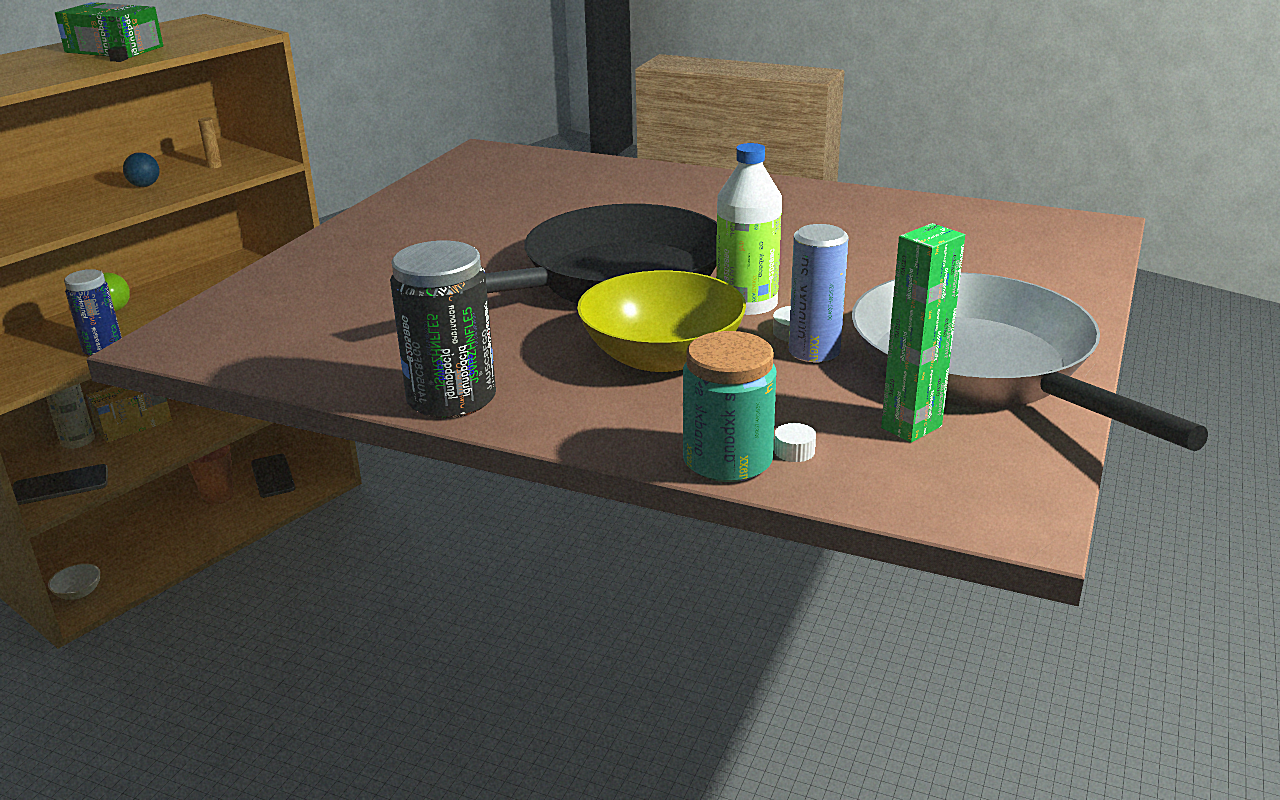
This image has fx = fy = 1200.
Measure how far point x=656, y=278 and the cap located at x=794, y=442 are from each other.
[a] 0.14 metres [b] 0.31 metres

b

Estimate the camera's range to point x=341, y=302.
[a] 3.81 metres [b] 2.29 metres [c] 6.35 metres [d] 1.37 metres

d

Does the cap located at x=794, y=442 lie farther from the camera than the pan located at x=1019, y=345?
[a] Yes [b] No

b

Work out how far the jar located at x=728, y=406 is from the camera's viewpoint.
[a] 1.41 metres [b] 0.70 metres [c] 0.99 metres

c

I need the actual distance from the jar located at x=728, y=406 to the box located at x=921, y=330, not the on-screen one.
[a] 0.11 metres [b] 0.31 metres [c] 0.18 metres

c

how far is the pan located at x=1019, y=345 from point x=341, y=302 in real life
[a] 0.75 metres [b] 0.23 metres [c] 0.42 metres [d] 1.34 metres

a

